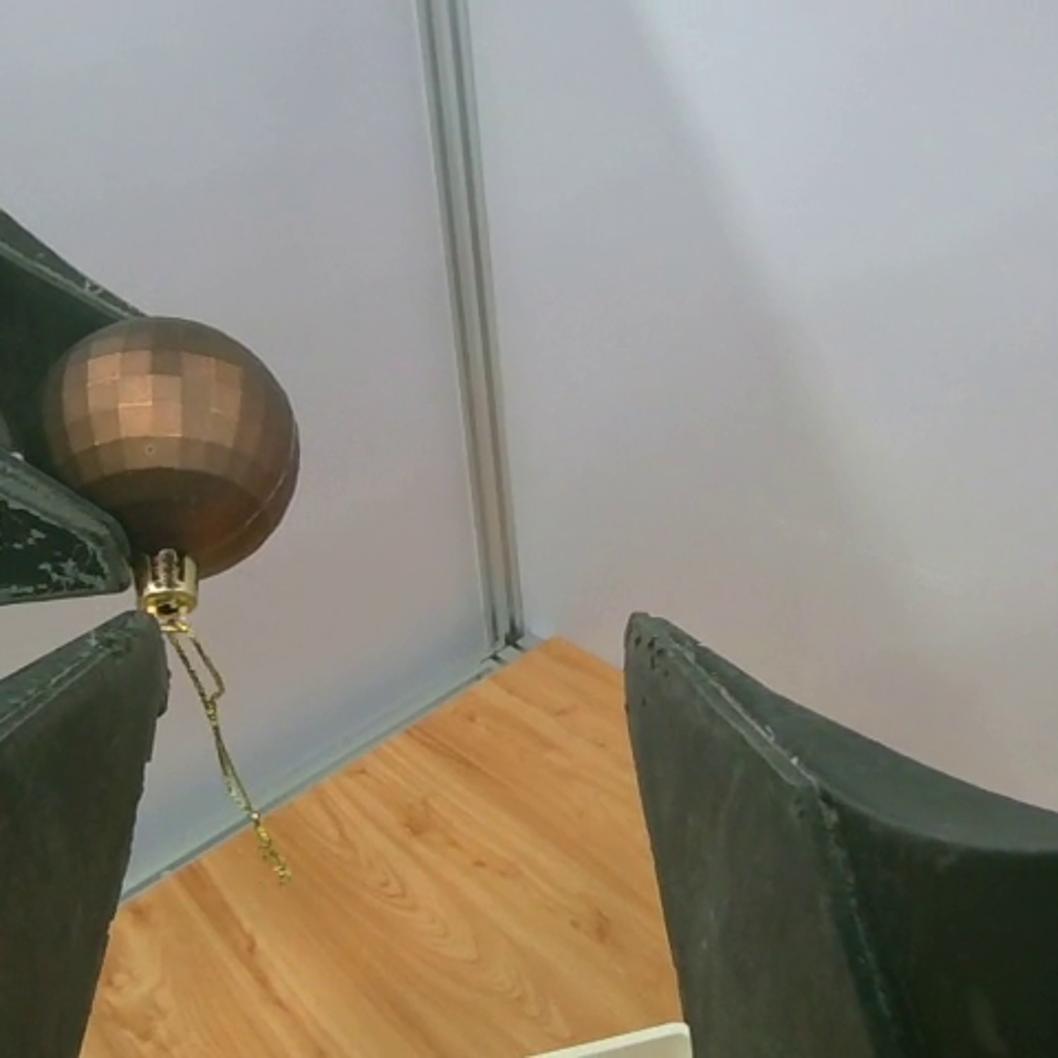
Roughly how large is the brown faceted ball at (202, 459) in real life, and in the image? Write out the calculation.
Actual span ≈ 4.5 cm
Endpoints: (81, 342), (274, 529)
Apparent span = √((274 - 81)² + (529 - 342)²) = 269 px
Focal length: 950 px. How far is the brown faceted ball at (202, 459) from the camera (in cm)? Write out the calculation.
Depth = focal length · actual span / apparent span = 950 · 4.5 / 269 = 15.9 cm
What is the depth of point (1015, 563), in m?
0.604
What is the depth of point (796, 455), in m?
0.701
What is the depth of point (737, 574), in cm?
79.4
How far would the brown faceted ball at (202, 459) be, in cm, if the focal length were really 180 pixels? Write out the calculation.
Depth = focal length · actual span / apparent span = 180 · 4.5 / 269 = 3.0 cm
